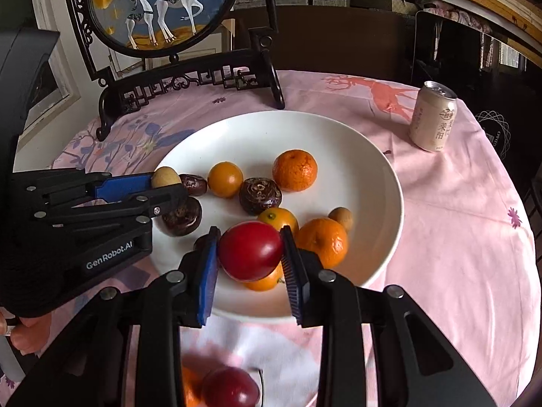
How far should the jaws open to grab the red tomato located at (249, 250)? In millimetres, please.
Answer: About 31 millimetres across.
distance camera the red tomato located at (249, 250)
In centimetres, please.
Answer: The camera is 10.0 centimetres from the red tomato located at (249, 250).
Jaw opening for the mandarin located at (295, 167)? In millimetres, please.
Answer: 44 millimetres
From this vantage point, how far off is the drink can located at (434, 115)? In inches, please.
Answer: 8.8 inches from the camera.
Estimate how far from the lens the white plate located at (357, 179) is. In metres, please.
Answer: Somewhere near 0.229 metres.
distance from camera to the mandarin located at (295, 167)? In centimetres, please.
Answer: That's 21.6 centimetres.
